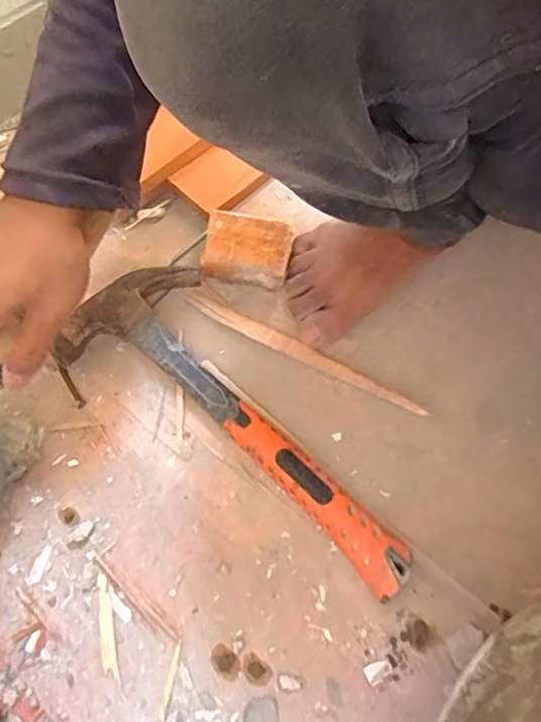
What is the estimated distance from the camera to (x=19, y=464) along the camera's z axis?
42.1 cm

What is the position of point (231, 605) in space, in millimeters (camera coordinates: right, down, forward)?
(-25, 160, 405)

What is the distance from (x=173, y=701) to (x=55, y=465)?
6.78 inches

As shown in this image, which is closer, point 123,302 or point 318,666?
point 318,666

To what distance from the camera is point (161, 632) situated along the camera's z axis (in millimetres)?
398

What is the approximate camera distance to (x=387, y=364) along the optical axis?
0.47 m

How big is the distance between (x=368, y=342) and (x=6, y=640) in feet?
1.07

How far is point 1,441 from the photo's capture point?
420mm

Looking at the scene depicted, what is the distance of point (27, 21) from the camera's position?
0.48 m

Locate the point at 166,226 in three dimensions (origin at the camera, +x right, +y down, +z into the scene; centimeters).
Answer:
(-9.5, -12.4, 50.2)

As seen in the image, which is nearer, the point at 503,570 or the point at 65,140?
the point at 65,140

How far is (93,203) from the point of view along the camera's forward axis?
323 millimetres

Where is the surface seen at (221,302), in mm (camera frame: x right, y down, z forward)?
(-42, -53, 484)

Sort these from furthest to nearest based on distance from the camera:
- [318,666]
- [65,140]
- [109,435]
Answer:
[109,435]
[318,666]
[65,140]

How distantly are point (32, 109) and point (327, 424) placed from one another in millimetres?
300

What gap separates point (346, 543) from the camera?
39.9 cm

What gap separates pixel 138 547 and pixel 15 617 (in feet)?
0.28

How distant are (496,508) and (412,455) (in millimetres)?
70

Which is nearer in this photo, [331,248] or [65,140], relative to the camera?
[65,140]

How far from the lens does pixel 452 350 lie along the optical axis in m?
0.47

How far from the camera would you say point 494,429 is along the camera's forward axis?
452 mm

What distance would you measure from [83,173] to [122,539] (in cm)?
25.1

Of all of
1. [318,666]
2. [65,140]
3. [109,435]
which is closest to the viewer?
[65,140]
